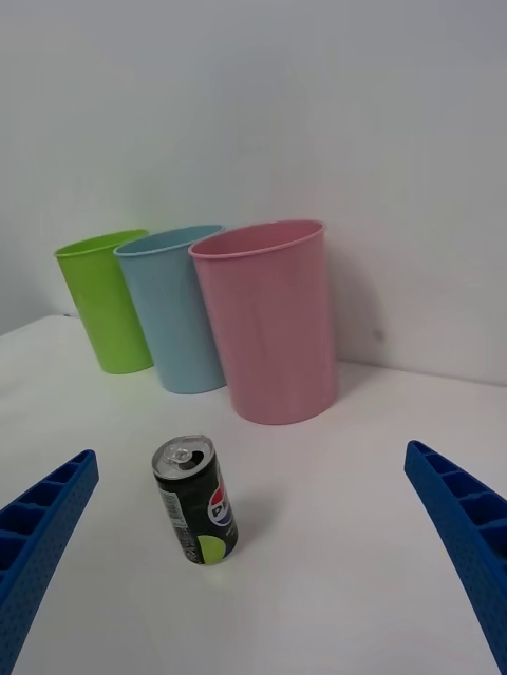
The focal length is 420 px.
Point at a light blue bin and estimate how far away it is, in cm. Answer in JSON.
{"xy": [163, 282], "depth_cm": 55.1}
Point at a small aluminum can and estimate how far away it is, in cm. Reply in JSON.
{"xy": [189, 479], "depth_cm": 32.1}
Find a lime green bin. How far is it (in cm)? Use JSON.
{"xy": [97, 285], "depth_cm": 66.3}
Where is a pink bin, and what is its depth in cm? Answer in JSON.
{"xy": [266, 303], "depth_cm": 45.2}
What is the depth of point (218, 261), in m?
0.440
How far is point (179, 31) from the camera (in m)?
0.561
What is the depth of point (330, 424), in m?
0.506
